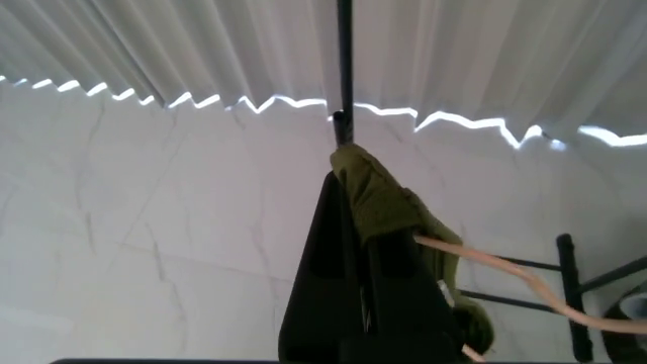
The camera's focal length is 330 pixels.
How far is pixel (328, 135) to pixel (518, 176) in m?
0.8 m
pixel (89, 79) or pixel (328, 135) nearer to camera
Pixel (328, 135)
Work out how far pixel (94, 219) is from the camera's viewpoint. In m, please.
1.4 m
